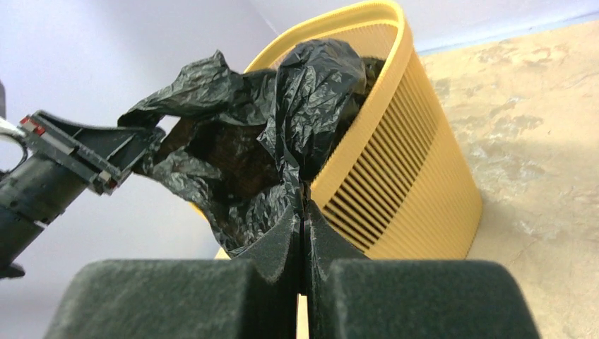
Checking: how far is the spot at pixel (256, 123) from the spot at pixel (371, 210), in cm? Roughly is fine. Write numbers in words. Fourteen centimetres.
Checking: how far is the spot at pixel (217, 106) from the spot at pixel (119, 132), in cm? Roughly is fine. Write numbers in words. Fourteen centimetres.
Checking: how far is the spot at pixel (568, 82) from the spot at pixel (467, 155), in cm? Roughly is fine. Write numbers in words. Sixteen centimetres.
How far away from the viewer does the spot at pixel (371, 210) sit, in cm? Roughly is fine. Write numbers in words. Twenty-four centimetres.
